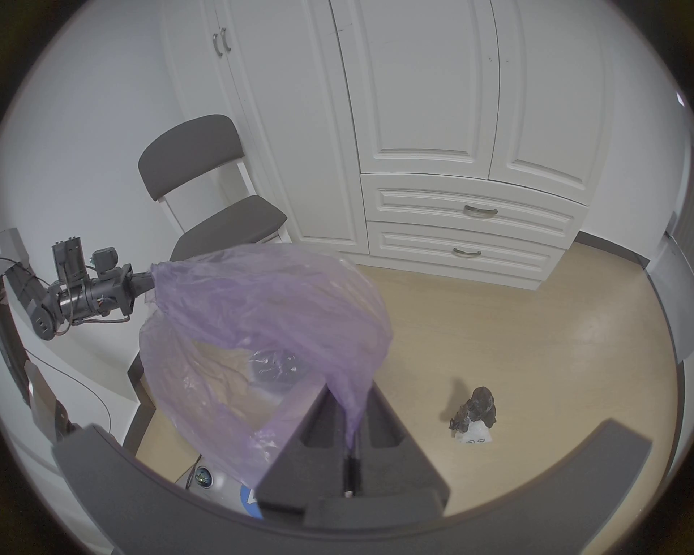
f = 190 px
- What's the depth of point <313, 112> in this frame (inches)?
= 17.8
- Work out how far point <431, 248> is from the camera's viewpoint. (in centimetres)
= 69.3
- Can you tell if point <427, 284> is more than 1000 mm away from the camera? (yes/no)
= No.
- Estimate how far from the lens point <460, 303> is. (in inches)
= 26.8
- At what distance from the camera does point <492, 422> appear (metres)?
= 0.290
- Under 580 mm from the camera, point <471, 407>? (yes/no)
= Yes.
